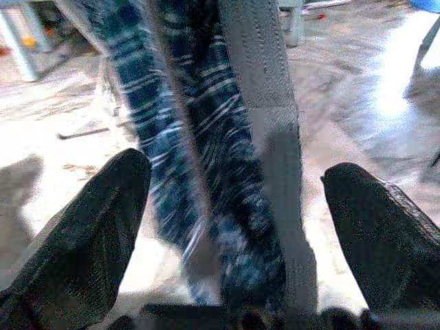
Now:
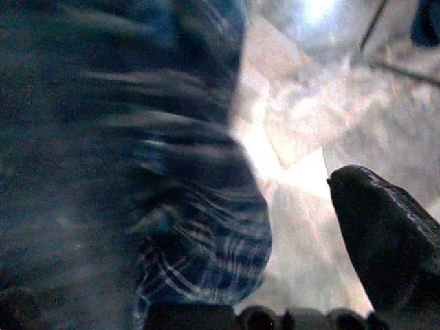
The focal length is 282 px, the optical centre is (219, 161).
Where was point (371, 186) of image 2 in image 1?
on the gripper
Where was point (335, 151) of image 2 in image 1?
hidden
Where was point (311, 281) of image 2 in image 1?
out of view
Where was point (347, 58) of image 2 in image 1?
[418, 173]
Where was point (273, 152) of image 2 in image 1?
[326, 254]
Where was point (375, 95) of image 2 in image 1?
out of view
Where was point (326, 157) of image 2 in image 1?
hidden
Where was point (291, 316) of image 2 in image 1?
on the gripper
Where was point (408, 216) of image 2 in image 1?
on the gripper
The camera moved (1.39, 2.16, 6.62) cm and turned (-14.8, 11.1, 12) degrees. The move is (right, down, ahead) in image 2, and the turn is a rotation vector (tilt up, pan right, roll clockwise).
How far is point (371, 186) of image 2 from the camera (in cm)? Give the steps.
Same point in image 1: it moves with the camera, so can't triangulate
Estimated depth ≈ 8.1 cm
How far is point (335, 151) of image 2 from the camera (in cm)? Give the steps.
Same point in image 1: hidden, so can't triangulate
Estimated depth ≈ 83.6 cm
